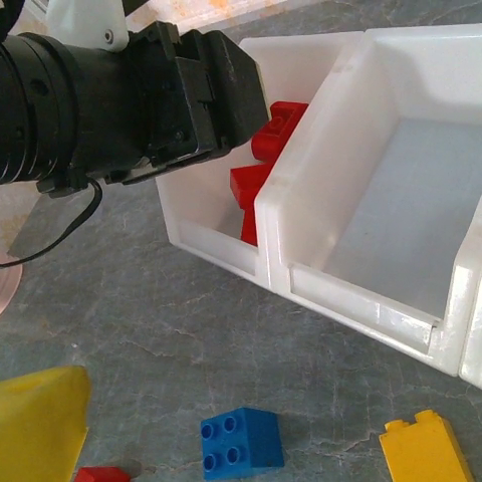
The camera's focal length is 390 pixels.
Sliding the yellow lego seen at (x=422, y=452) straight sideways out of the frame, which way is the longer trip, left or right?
left
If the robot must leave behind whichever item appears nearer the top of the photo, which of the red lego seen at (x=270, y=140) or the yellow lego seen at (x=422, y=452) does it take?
the yellow lego
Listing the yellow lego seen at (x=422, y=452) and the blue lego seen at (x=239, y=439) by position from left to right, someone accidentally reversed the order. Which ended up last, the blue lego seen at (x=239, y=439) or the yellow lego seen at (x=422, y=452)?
the blue lego
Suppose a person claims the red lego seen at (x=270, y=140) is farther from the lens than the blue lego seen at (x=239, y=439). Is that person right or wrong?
right
